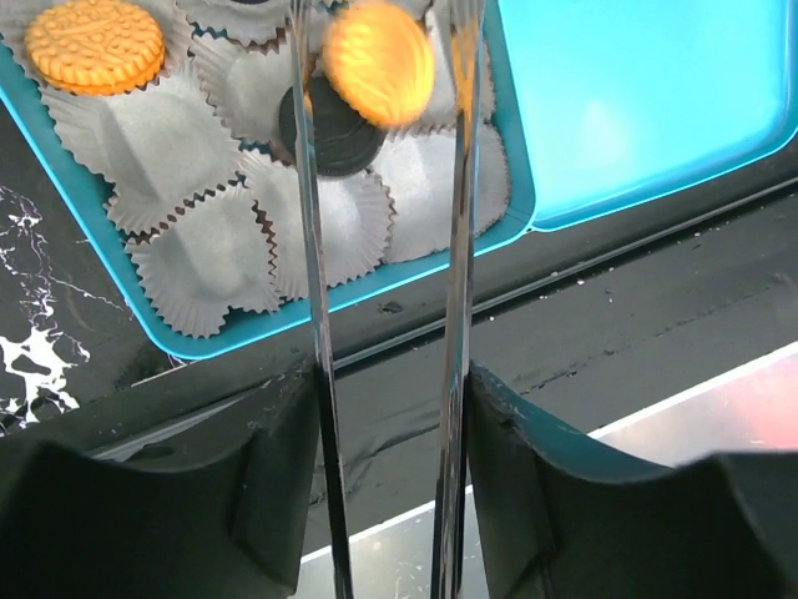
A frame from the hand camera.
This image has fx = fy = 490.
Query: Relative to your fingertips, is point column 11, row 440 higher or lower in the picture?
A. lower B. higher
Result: A. lower
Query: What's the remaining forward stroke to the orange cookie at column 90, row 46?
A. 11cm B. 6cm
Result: A. 11cm
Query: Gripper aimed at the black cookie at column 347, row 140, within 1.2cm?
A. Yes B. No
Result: B. No
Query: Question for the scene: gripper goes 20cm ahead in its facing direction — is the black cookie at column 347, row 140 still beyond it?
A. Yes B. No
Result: B. No
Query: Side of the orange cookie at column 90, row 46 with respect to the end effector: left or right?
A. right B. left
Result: B. left
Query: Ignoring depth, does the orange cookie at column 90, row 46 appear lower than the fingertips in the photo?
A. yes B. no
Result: B. no
